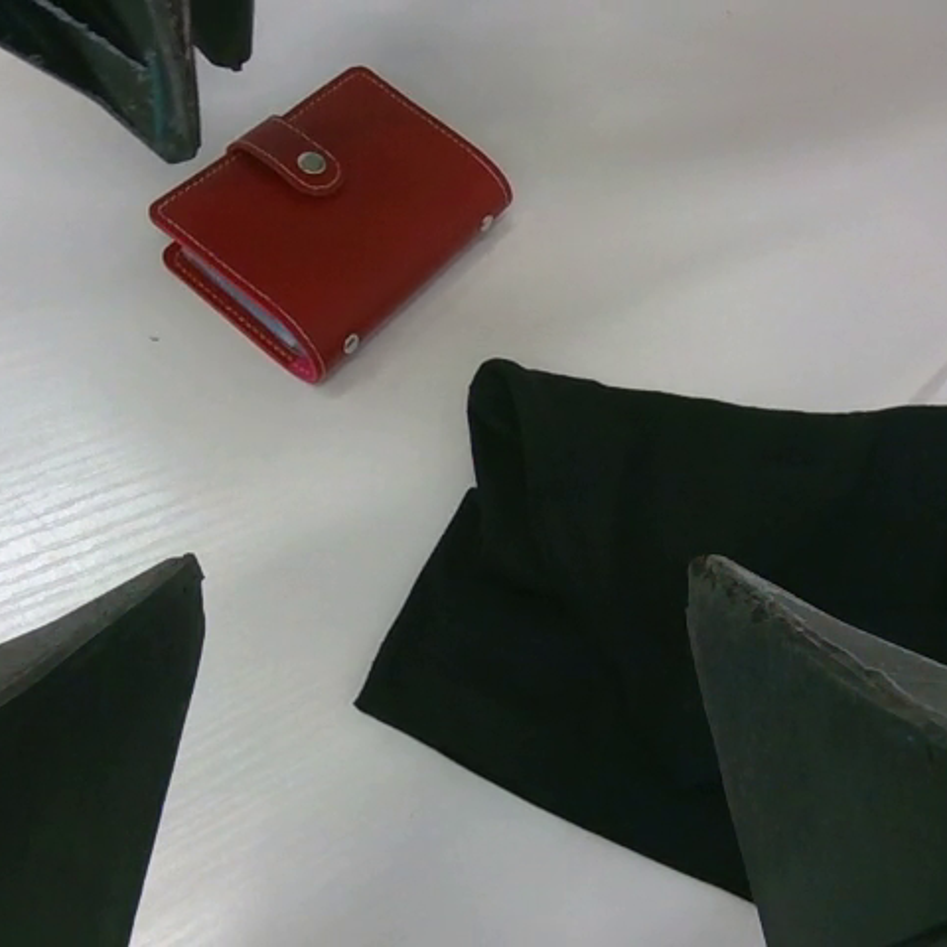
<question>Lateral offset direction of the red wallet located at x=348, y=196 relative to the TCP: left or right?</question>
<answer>Looks like left.</answer>
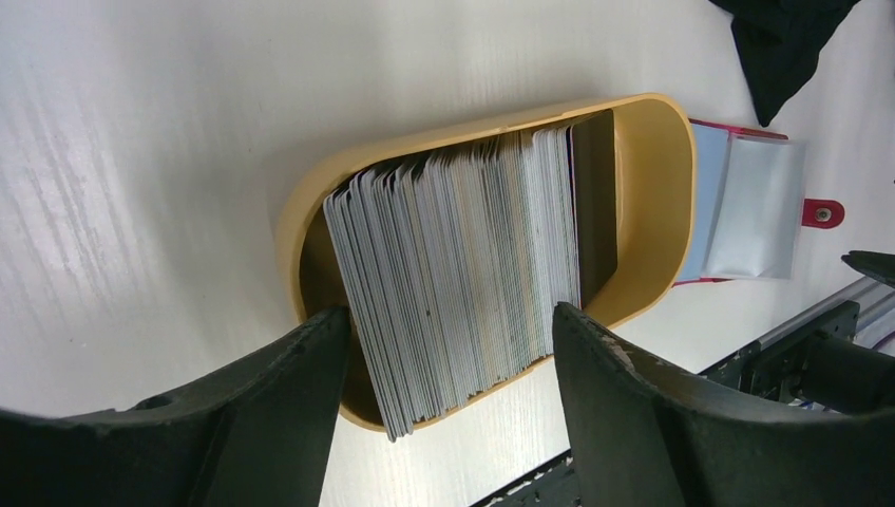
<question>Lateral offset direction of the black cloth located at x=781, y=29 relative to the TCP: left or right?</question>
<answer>Looks like right.</answer>
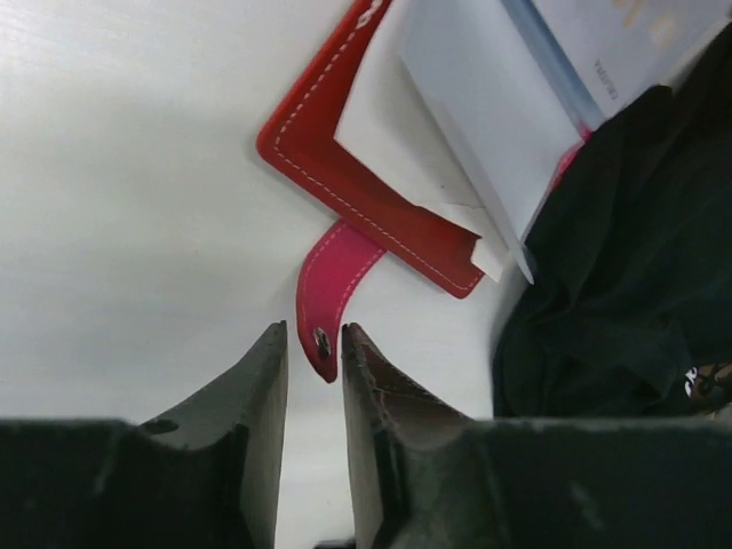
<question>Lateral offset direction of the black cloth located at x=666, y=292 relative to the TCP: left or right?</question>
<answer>Looks like right.</answer>
